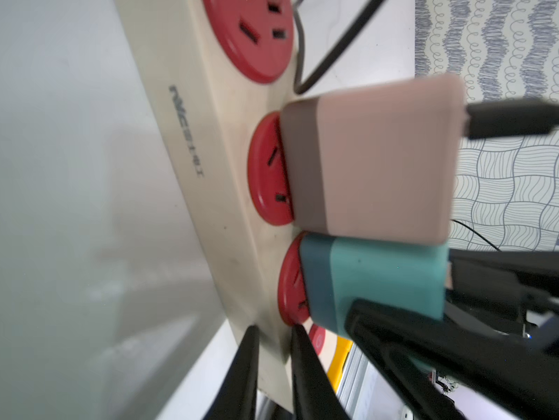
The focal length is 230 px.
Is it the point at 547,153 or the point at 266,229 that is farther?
the point at 547,153

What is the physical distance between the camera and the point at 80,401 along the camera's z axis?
0.203 feet

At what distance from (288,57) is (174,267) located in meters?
0.074

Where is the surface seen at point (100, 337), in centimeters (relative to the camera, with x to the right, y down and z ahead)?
(-4.9, 3.2, 6.4)

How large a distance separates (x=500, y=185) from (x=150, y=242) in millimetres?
654

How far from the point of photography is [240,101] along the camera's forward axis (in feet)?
0.203

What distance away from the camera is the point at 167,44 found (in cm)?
5.5

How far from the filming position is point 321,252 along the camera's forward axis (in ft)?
0.270

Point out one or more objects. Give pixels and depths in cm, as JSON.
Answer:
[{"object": "power strip", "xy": [198, 145], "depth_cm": 6.5}, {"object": "teal plug", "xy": [380, 280], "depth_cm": 7.5}]

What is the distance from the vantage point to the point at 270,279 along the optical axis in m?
0.081

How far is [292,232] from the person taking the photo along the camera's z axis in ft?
0.285

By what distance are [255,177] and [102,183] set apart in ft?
0.129

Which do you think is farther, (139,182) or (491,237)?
(491,237)

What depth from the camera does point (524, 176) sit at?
0.463 m

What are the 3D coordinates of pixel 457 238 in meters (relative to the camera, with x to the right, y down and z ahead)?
(0.444, 0.066, 0.595)

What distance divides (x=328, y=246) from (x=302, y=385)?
3.9 cm

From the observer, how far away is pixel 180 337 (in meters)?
0.085

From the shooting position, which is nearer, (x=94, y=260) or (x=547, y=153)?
(x=94, y=260)
